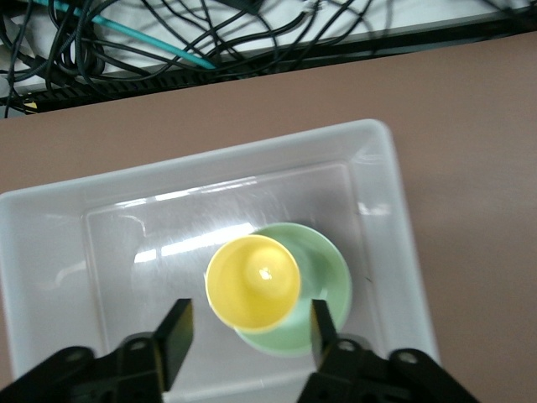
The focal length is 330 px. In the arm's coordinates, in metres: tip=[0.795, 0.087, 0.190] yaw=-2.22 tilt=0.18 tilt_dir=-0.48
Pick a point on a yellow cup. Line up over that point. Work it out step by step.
Yellow cup: pixel (252, 281)
Where the gripper would land: (265, 284)
Offset right in the picture ≈ -0.012 m
Offset up in the picture ≈ 0.003 m
Picture right, in the arm's axes = (cos(yaw), sin(yaw)) = (cos(-2.22), sin(-2.22)) = (-0.605, -0.797)
Picture up, in the arm's axes = (-sin(yaw), cos(yaw)) = (0.797, -0.605)
Move = offset right × picture right + offset up × picture up = -0.012 × (-0.605, -0.797) + 0.003 × (0.797, -0.605) = (0.010, 0.008) m
Target = tip + move = (0.795, 0.087) + (0.010, 0.008) = (0.805, 0.095) m
Length of the move = √(0.010² + 0.008²) = 0.013 m
Lined up before moving (within 0.02 m)? 0.013 < 0.02, so yes
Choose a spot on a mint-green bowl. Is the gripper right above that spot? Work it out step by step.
Mint-green bowl: pixel (323, 290)
Where the gripper would land: (265, 284)
Offset right in the picture ≈ 0.058 m
Offset up in the picture ≈ -0.011 m
Picture right, in the arm's axes = (cos(yaw), sin(yaw)) = (cos(-2.22), sin(-2.22)) = (-0.605, -0.797)
Picture up, in the arm's axes = (-sin(yaw), cos(yaw)) = (0.797, -0.605)
Move = offset right × picture right + offset up × picture up = 0.058 × (-0.605, -0.797) + (-0.011) × (0.797, -0.605) = (-0.044, -0.040) m
Target = tip + move = (0.795, 0.087) + (-0.044, -0.040) = (0.751, 0.047) m
Length of the move = √((-0.044)² + (-0.040)²) = 0.059 m
Lined up (within 0.02 m)? 0.059 ≥ 0.02, so no
